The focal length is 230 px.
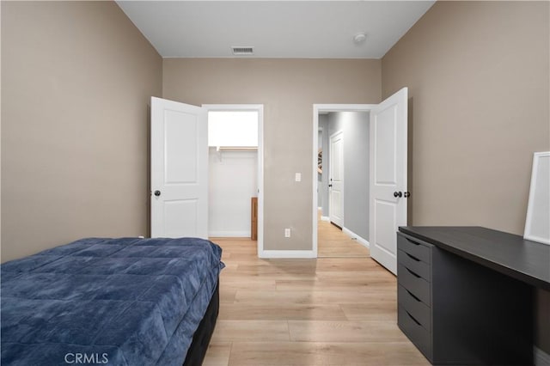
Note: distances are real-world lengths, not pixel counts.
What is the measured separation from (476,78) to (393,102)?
2.75ft

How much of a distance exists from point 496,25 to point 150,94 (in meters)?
3.39

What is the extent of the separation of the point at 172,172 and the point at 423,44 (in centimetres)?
309

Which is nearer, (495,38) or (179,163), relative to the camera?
(495,38)

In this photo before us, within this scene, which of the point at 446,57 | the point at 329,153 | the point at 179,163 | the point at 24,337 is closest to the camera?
the point at 24,337

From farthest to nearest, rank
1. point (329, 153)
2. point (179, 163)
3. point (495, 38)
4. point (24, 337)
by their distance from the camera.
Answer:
point (329, 153), point (179, 163), point (495, 38), point (24, 337)

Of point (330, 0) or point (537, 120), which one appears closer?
point (537, 120)

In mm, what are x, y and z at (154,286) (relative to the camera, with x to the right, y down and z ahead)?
(-493, 422, 941)

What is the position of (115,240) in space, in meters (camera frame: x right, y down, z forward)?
(-1.11, 0.40, 1.61)

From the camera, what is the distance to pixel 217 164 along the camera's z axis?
440 cm

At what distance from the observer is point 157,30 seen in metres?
2.65

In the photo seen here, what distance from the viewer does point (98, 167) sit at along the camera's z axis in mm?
2004

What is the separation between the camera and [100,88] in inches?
80.0

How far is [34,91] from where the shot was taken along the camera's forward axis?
1455 millimetres

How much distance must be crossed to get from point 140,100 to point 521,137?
3416 mm

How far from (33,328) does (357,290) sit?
7.51ft

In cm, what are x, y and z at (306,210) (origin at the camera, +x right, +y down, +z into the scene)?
(44, 38, 327)

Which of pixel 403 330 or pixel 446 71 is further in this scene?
pixel 446 71

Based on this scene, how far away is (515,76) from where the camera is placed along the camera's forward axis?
1491 mm

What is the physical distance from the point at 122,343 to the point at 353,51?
3.58 meters

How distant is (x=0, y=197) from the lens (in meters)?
1.28

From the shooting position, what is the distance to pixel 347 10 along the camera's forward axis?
230 centimetres

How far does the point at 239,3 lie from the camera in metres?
2.22
